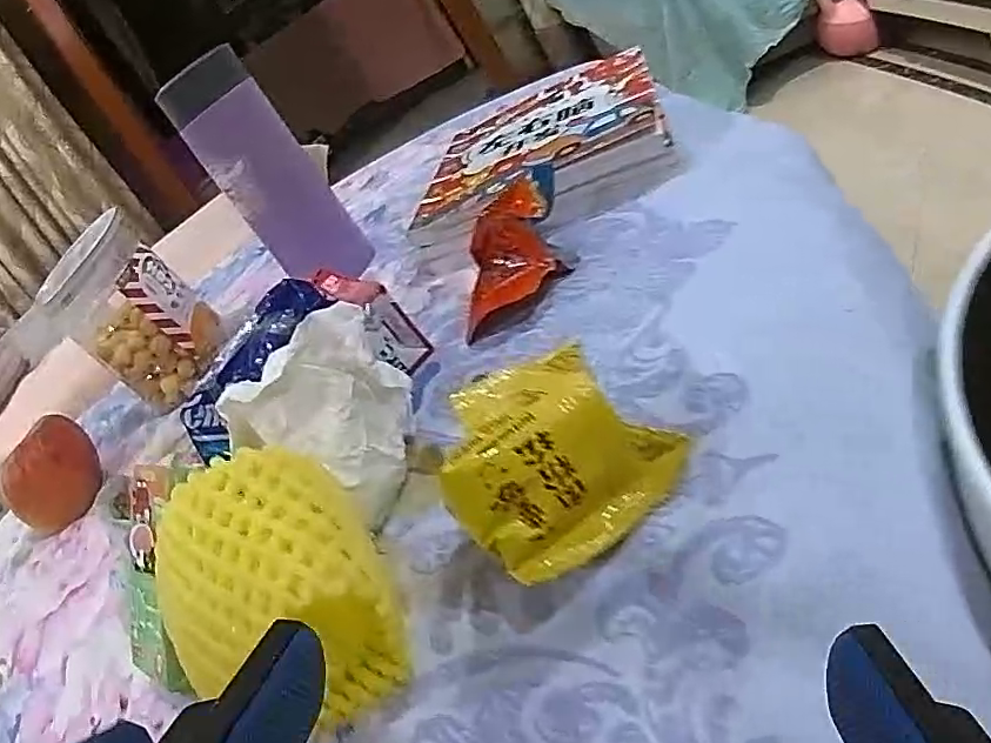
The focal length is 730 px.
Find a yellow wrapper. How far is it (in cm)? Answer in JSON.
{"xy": [556, 473], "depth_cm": 18.8}
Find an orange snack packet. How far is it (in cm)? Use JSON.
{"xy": [509, 255], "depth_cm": 34.3}
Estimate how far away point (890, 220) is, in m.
1.098
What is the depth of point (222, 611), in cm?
18.1
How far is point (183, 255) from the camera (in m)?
1.727
